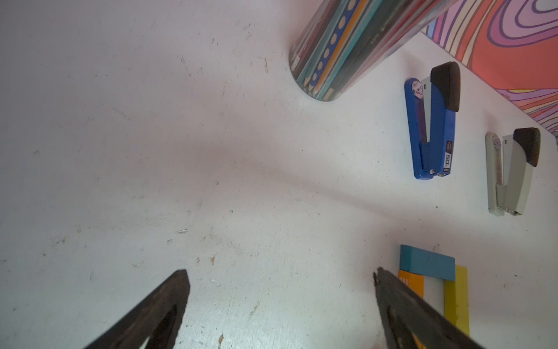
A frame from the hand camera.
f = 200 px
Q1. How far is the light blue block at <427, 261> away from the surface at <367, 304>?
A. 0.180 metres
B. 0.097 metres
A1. B

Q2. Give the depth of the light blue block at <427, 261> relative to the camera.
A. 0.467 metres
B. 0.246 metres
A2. B

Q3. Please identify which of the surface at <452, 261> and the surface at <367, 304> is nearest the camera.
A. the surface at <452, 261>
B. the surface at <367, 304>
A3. B

